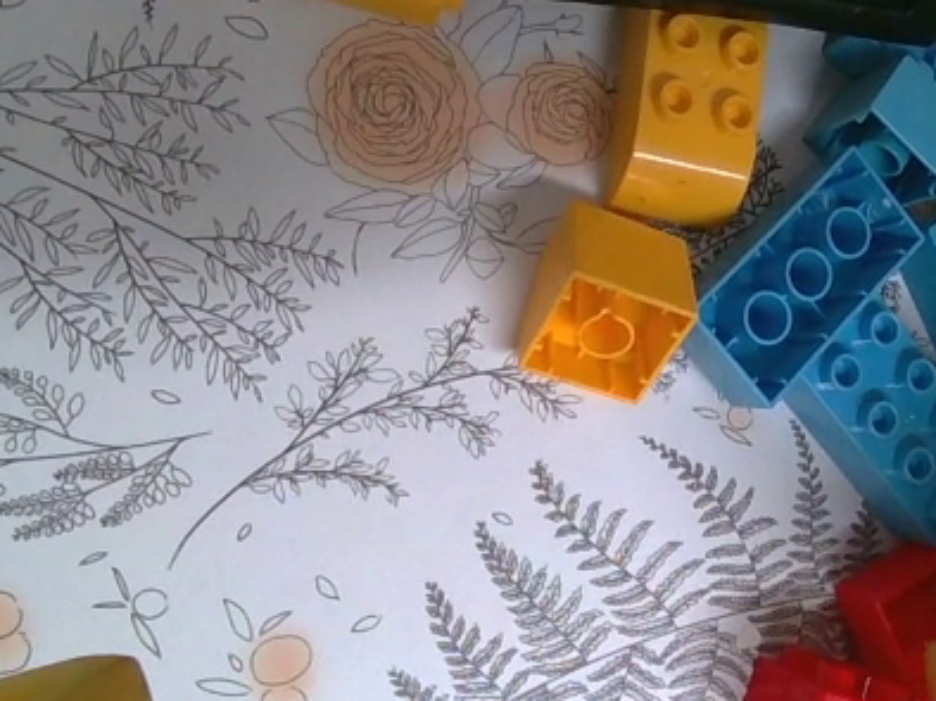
Q: Pulling the orange-yellow brick located at (690, 79) toward the side edge of the photo it's farthest from: right or left? Return JSON.
A: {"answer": "left"}
Q: Which half of the photo could be discarded by mistake without losing the orange-yellow brick located at (690, 79), left or right? Return JSON.
A: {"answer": "left"}
